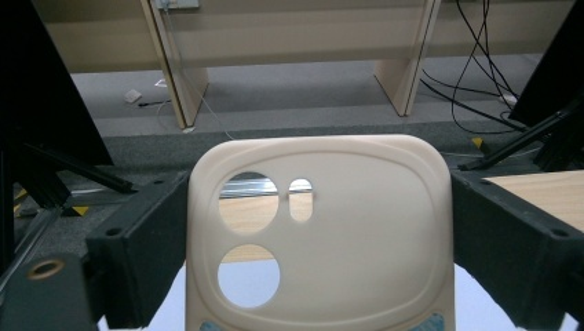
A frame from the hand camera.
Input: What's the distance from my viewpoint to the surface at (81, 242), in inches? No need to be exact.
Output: 45 in
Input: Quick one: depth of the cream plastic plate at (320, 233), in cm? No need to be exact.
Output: 9 cm
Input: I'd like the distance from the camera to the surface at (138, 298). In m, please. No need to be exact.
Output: 0.07 m
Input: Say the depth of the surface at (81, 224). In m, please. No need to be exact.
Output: 1.20 m
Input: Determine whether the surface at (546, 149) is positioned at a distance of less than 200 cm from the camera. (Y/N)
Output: Y
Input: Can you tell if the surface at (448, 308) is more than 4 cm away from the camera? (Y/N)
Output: Y
